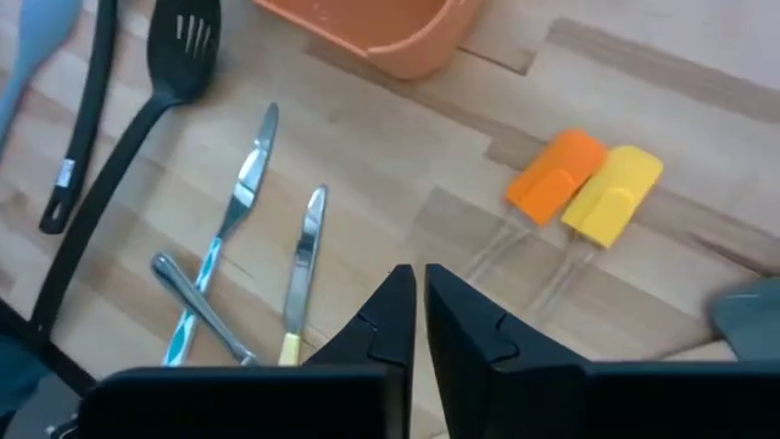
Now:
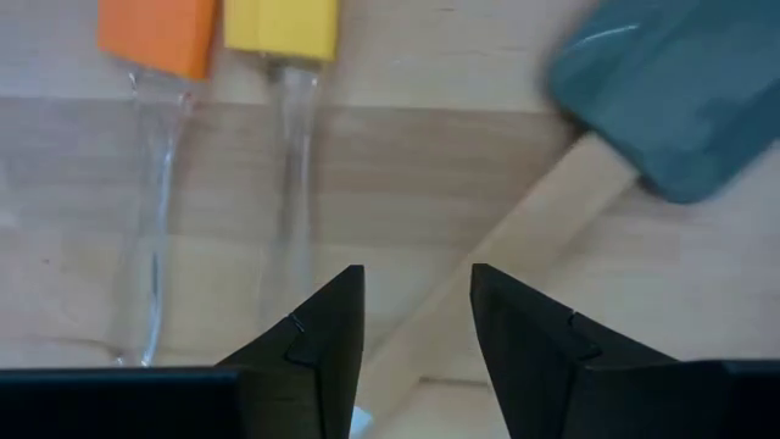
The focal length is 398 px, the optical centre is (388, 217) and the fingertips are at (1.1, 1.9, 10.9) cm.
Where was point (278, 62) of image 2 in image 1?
[581, 237]
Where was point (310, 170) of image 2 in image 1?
[568, 285]
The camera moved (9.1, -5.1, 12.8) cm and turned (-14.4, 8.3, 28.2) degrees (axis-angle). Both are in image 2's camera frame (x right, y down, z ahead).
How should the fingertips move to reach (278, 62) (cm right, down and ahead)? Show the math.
Match in image 1: (581, 237)
Lens distortion: small
Without the rotation = (581, 237) rotated by (14.4, -8.3, -28.2) degrees = (486, 61)
Shift in x = 486 − 278 = 208 px
Pixels from centre = 486 − 388 = 98 px
Depth = (focal length × move right − pixels from centre × move ahead) / shift = (398 × 9.1 − 98 × 12.8) / 208 = (3621.8 − 1254.4) / 208 = 2367.4 / 208 = 11.4 cm
Right of the camera = (x − centre x) × depth / focal length = (278 − 388) × 11.4 / 398 = -3.2 cm
Down from the camera = (y − centre y) × depth / focal length = (62 − 217) × 11.4 / 398 = -4.4 cm
Offset = (right, down, depth) − fingertips = (-3.2, -4.4, 11.4) − (1.1, 1.9, 10.9) = (-4.3, -6.3, 0.5) cm
Between the fingers? no
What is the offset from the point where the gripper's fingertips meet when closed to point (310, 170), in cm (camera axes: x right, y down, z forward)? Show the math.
Match in image 1: (568, 285)
Lens distortion: small
Without the rotation = (568, 285) rotated by (14.4, -8.3, -28.2) degrees = (493, 111)
Shift in x = 493 − 310 = 183 px
Pixels from centre = 493 − 388 = 105 px
Depth = (focal length × move right − pixels from centre × move ahead) / shift = (398 × 9.1 − 105 × 12.8) / 183 = (3621.8 − 1344) / 183 = 2277.8 / 183 = 12.4 cm
Right of the camera = (x − centre x) × depth / focal length = (310 − 388) × 12.4 / 398 = -2.4 cm
Down from the camera = (y − centre y) × depth / focal length = (170 − 217) × 12.4 / 398 = -1.5 cm
Offset = (right, down, depth) − fingertips = (-2.4, -1.5, 12.4) − (1.1, 1.9, 10.9) = (-3.5, -3.4, 1.5) cm
Between the fingers? no
